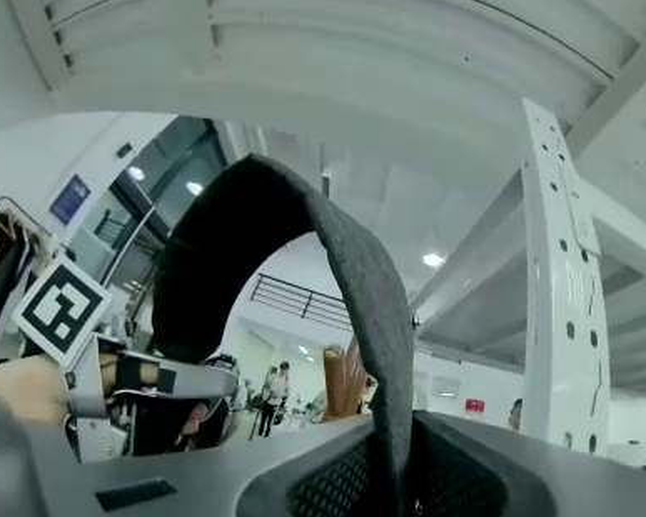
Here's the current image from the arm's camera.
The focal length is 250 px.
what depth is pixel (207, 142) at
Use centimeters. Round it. About 439 cm
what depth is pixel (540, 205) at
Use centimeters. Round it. About 14 cm
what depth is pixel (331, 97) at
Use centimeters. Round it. About 100 cm
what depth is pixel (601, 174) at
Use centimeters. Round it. About 73 cm
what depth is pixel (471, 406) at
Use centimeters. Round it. About 30 cm
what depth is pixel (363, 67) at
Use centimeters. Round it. About 100 cm
